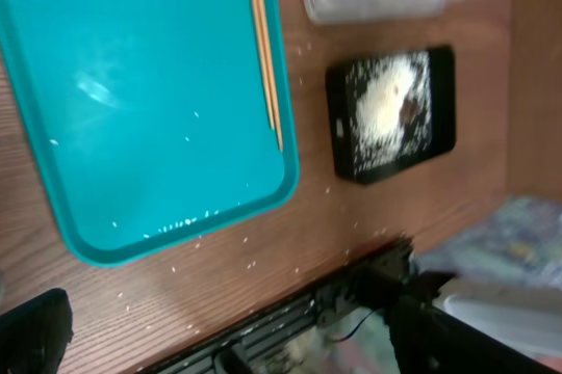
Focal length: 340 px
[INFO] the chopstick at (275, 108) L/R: right
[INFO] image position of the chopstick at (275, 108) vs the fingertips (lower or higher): higher
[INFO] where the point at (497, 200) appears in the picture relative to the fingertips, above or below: above
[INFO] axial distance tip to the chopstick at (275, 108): 376 mm
